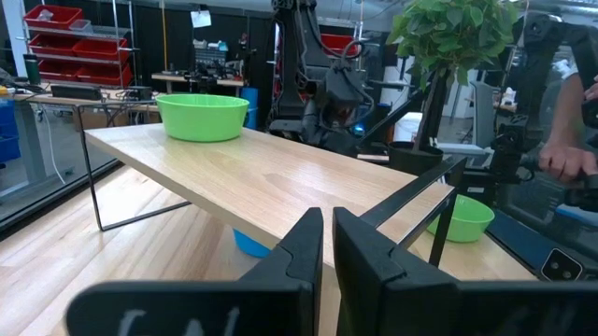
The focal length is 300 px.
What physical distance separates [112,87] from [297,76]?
2.050 metres

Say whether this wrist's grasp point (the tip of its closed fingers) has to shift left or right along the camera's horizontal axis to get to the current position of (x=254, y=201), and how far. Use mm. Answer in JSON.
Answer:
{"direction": "left", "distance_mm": 46}

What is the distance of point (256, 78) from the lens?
371.0cm

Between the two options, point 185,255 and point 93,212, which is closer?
point 185,255

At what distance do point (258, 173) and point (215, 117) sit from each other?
4.74 inches

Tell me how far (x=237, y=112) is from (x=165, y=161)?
129 millimetres

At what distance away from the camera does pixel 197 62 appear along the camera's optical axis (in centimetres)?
365.9

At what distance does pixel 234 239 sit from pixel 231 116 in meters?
0.197

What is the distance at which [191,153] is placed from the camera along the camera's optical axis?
0.327 m

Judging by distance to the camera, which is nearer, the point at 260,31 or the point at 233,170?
the point at 233,170

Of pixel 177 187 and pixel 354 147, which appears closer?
pixel 177 187

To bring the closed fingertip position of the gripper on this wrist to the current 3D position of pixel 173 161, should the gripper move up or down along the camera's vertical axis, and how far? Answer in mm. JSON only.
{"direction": "up", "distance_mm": 29}

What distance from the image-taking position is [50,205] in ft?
1.670

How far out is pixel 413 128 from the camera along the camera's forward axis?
2.537 feet

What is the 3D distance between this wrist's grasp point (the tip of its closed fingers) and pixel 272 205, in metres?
0.120

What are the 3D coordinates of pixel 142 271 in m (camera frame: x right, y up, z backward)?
(-0.200, -0.126, -0.378)

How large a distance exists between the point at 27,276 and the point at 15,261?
4.2 cm

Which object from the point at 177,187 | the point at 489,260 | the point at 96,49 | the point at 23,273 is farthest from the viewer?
the point at 96,49

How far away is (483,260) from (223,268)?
1.244 ft

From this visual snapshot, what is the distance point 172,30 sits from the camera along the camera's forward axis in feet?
11.781

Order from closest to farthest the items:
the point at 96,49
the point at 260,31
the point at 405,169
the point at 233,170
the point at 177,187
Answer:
the point at 177,187, the point at 233,170, the point at 405,169, the point at 96,49, the point at 260,31

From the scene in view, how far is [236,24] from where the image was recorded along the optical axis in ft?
12.048

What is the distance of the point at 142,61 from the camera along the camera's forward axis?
11.803 ft

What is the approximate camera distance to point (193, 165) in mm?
288

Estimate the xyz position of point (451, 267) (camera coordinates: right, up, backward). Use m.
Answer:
(0.212, -0.136, -0.424)

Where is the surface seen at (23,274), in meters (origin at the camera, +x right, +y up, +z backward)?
(-0.323, -0.121, -0.349)

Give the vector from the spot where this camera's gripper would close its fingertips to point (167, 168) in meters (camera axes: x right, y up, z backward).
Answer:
(-0.133, 0.021, -0.167)
